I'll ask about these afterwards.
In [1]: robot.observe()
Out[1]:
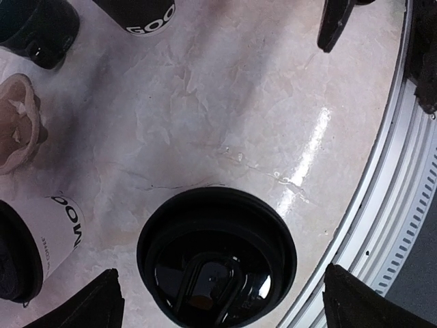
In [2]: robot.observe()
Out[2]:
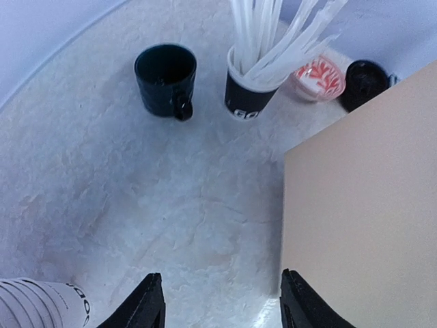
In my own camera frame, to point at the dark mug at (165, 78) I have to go up.
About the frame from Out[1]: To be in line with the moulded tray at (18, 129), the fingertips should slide 26 centimetres to the left.
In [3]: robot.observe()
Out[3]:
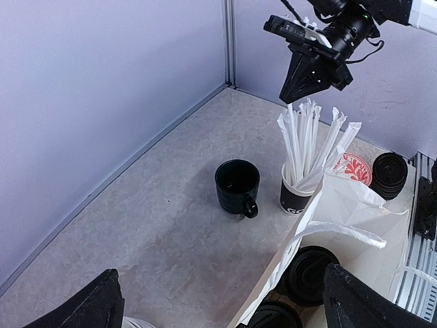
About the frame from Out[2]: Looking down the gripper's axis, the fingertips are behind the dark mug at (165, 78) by 34 centimetres.
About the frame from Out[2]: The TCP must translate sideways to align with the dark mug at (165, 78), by 9 centimetres to the left.
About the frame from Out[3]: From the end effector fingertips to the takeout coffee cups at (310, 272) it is 25 centimetres.
